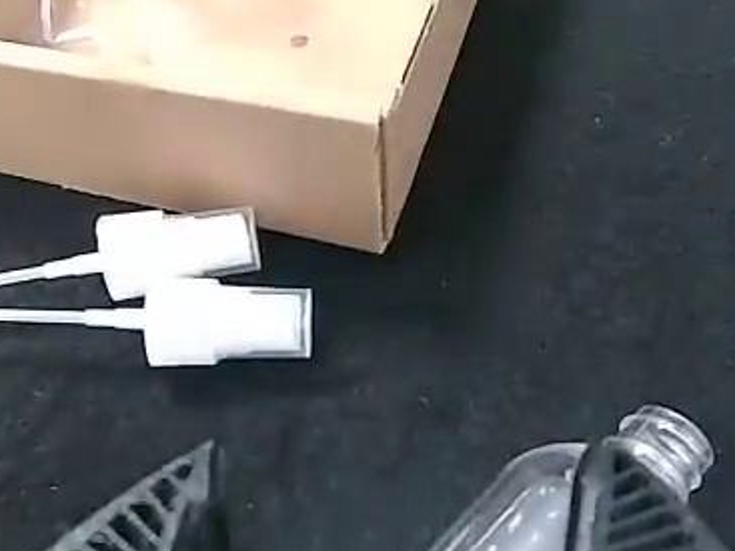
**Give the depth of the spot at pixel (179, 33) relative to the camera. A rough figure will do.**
0.30 meters or so.

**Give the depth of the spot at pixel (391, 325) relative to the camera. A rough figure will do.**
0.24 meters or so.

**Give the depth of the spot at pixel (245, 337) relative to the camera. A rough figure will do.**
0.22 meters or so.

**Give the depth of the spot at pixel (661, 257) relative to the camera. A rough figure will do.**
0.25 meters or so.

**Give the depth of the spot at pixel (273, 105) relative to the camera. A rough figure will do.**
0.21 meters or so.

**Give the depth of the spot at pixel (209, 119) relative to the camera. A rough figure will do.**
0.22 meters or so.

